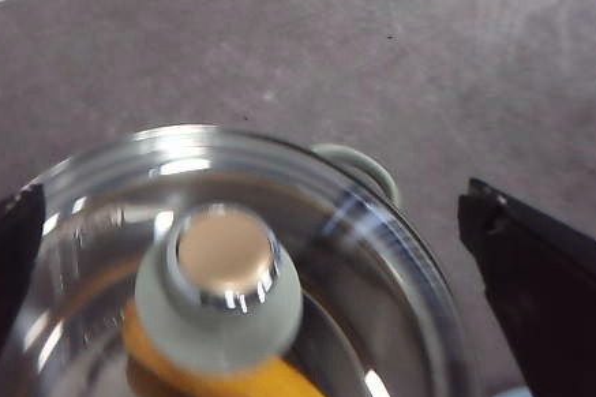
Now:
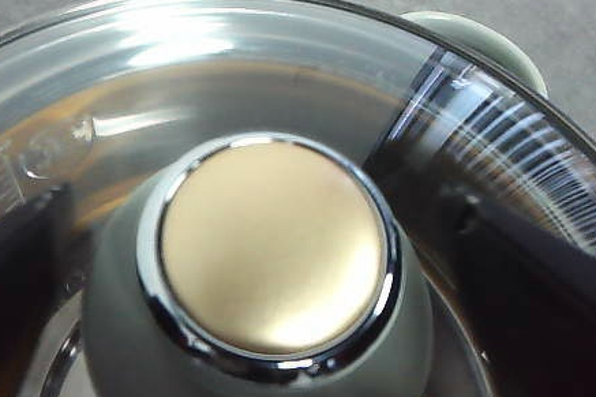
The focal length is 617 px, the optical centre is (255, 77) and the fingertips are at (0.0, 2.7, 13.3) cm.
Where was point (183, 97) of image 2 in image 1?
[179, 196]
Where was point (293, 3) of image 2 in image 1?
[249, 139]
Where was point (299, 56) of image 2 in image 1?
[252, 172]
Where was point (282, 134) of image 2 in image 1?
[232, 204]
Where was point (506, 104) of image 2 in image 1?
[373, 206]
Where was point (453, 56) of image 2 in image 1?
[343, 175]
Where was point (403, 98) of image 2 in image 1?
[313, 200]
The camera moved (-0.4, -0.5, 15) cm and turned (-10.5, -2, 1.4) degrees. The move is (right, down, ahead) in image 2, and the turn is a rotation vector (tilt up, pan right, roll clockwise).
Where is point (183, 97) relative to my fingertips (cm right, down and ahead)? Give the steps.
Same point in image 1: (179, 196)
Lens distortion: small, but the parallax is too slight for a reliable depth
Estimated depth ≈ 20.6 cm
Right of the camera = (x − centre x) × depth / focal length = (183 − 255) × 20.6 / 617 = -2.4 cm
Down from the camera = (y − centre y) × depth / focal length = (97 − 77) × 20.6 / 617 = 0.7 cm
From the fingertips = (right, down, depth) − fingertips = (-2.4, 0.7, 20.6) − (0.0, 2.7, 13.3) = (-2.4, -2.0, 7.3) cm
Between the fingers? no
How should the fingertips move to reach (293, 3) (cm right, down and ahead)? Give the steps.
Same point in image 1: (249, 139)
Lens distortion: small
With the camera's turn undone = (249, 139) rotated by (10.5, 2, -1.4) degrees = (271, 25)
Disparity in x = 271 − 293 = -22 px
Pixels from centre = 271 − 255 = 16 px
Depth = (focal length × move right − pixels from centre × move ahead) / disparity = (617 × (-0.4) − 16 × 15) / (-22) = (-246.8 − 240) / (-22) = -486.8 / (-22) = 22.1 cm
Right of the camera = (x − centre x) × depth / focal length = (293 − 255) × 22.1 / 617 = 1.4 cm
Down from the camera = (y − centre y) × depth / focal length = (3 − 77) × 22.1 / 617 = -2.7 cm
From the fingertips = (right, down, depth) − fingertips = (1.4, -2.7, 22.1) − (0.0, 2.7, 13.3) = (1.4, -5.4, 8.8) cm
Between the fingers? no
